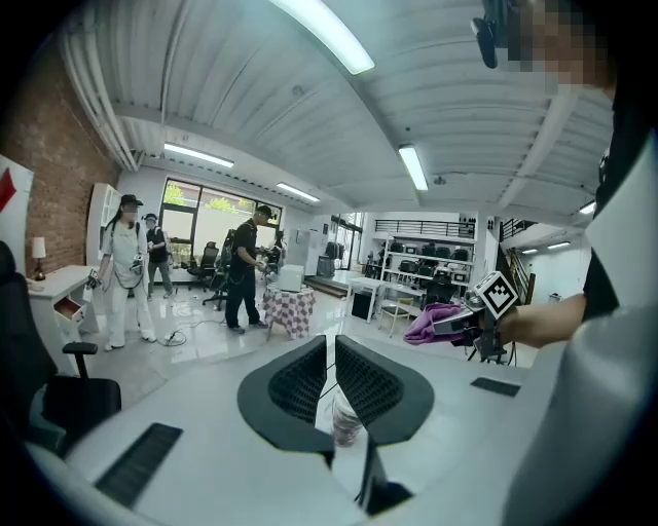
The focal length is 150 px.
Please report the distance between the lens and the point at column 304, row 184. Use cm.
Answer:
388
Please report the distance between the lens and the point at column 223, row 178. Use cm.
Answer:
352
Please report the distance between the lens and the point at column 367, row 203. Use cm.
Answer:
473
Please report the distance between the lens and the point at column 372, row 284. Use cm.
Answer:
316
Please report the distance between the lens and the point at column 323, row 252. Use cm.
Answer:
654
